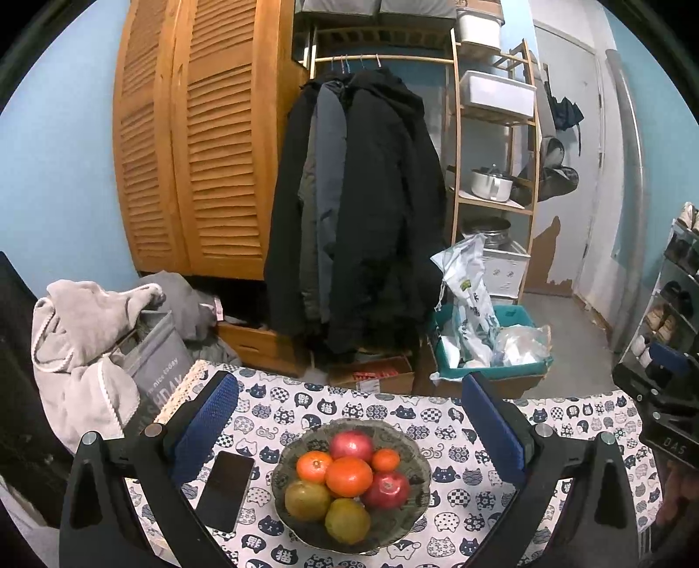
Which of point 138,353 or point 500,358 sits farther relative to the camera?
point 500,358

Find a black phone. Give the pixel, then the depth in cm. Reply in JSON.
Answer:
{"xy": [225, 490], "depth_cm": 32.2}

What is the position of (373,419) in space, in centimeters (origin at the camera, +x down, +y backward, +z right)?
(23.1, -45.8, 4.8)

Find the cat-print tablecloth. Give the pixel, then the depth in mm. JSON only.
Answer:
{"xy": [280, 420], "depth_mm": 463}

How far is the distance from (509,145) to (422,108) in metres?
0.50

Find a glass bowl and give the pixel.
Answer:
(417, 490)

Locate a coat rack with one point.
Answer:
(408, 55)

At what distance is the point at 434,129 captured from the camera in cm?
89.3

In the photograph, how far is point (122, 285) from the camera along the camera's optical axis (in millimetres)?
860

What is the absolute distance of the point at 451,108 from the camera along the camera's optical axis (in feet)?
2.52

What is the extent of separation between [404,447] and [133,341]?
691 millimetres

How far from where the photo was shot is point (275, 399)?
0.50 meters

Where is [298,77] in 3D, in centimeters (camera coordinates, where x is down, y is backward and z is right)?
(-65.2, -59.9, -14.8)

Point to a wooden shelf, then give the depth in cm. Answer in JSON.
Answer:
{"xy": [496, 205], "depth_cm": 73.0}

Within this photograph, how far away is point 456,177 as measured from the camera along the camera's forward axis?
0.71m

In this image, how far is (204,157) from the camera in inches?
25.05

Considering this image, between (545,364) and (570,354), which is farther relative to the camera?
(570,354)

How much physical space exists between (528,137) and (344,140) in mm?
786

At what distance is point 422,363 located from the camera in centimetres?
79.7

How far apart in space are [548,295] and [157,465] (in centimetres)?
216.7

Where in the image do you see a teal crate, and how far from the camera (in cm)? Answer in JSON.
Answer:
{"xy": [489, 350], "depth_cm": 65.6}

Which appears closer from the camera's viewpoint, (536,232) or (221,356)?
(221,356)

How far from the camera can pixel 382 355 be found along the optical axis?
0.94 meters
